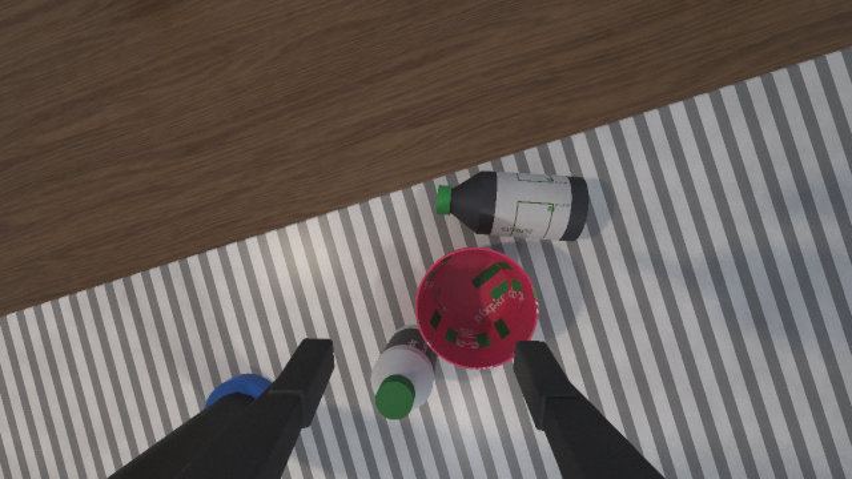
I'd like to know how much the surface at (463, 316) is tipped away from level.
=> ~0°
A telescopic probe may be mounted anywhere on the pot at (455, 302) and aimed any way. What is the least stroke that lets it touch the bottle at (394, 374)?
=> ~0.014 meters
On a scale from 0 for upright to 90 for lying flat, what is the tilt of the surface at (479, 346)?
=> ~5°
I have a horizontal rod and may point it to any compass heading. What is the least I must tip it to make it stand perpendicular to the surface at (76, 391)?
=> ~90°
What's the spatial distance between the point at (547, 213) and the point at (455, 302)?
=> ~0.139 meters
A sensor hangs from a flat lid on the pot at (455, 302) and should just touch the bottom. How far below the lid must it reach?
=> ~0.088 meters
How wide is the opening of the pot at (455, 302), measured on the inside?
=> ~0.099 meters
